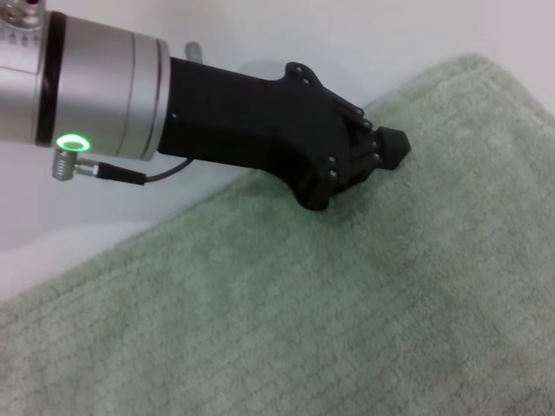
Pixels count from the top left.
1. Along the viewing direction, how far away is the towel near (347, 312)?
10.6 inches
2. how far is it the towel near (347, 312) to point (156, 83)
5.7 inches
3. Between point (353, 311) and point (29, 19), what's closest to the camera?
point (29, 19)
